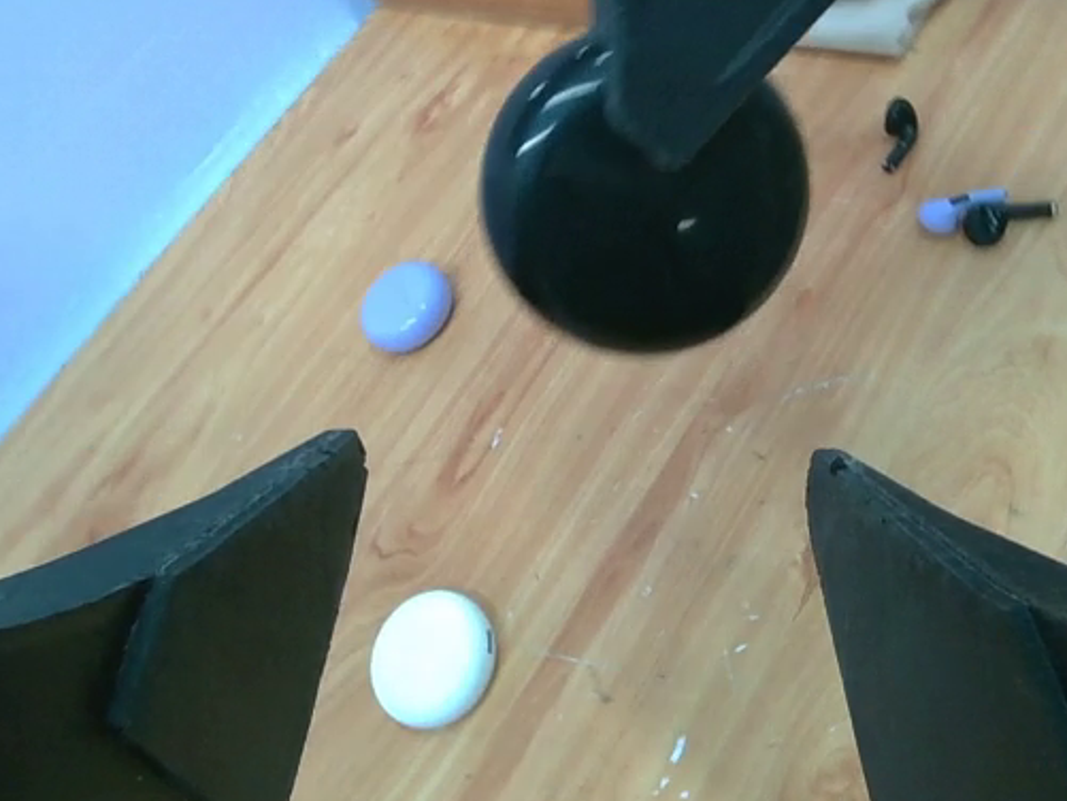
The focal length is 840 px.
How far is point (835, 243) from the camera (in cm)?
34.7
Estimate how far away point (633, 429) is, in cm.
34.1
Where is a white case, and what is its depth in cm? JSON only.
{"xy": [433, 657], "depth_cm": 30.3}
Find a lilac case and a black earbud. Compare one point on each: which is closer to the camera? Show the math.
Lilac case: pixel (407, 305), depth ≈ 41.1 cm
Black earbud: pixel (901, 128), depth ≈ 35.6 cm
Comparison: 35.6 < 41.1
Closer: black earbud
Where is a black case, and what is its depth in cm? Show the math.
Position in the image: (646, 199)
Edge pixels: (481, 163), (799, 244)
Size in pixels = sqrt((799 - 481)^2 + (244 - 163)^2) = 328 px
Physical size ≈ 4.8 cm
Depth = focal length * physical size / size in pixels = 840 * 4.8 / 328 = 12.3 cm
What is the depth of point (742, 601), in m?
0.28
